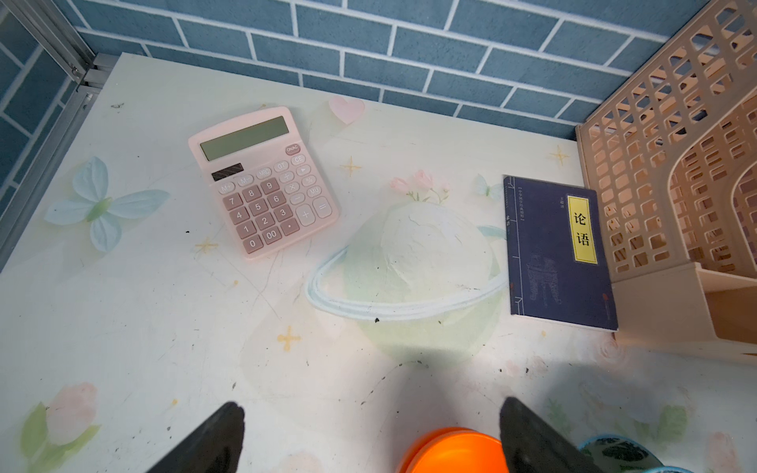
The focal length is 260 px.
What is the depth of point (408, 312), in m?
0.301
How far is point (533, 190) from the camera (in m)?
0.372
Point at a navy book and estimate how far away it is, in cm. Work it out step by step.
Pixel: (561, 289)
Edge pixels: (556, 184), (564, 322)
Apparent size = √((564 - 556)² + (322 - 184)²) = 138 px
Real size ≈ 18.3 cm
Distance = focal length · real size / apparent size = 260 · 18.3 / 138 = 34.5 cm
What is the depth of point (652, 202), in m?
0.307
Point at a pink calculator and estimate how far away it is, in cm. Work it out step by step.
Pixel: (269, 191)
Edge pixels: (233, 118), (294, 242)
Apparent size = √((294 - 233)² + (242 - 118)²) = 138 px
Real size ≈ 14.8 cm
Distance = focal length · real size / apparent size = 260 · 14.8 / 138 = 27.9 cm
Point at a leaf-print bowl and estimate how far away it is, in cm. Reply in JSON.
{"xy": [616, 454], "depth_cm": 24.8}
